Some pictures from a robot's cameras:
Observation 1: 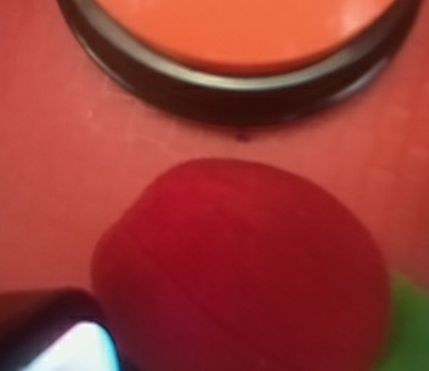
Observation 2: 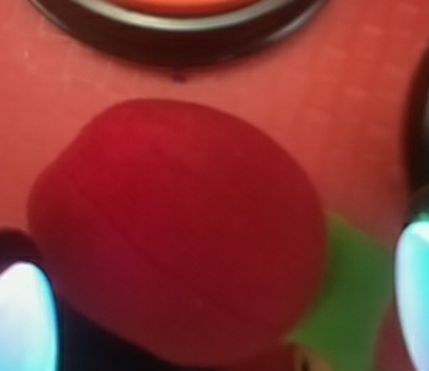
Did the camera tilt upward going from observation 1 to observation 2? No.
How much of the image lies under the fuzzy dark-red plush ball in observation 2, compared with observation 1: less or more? More.
